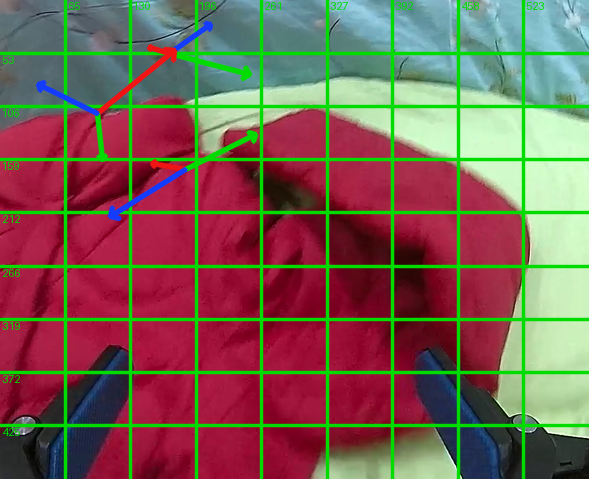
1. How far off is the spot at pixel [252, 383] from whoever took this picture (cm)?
18.0 cm
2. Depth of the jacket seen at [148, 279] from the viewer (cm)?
21.3 cm
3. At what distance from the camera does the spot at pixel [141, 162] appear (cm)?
27.8 cm
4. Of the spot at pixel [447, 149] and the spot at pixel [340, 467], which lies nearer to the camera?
the spot at pixel [340, 467]
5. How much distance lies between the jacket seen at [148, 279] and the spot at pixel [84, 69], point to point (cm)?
29.7 cm
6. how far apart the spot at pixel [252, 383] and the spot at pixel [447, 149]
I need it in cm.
25.5 cm
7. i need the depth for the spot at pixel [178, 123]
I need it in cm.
29.6 cm
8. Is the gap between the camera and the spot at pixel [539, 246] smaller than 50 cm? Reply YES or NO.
YES
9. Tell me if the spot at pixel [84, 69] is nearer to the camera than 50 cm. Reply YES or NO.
YES
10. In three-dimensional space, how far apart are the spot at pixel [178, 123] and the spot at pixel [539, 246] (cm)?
31.3 cm
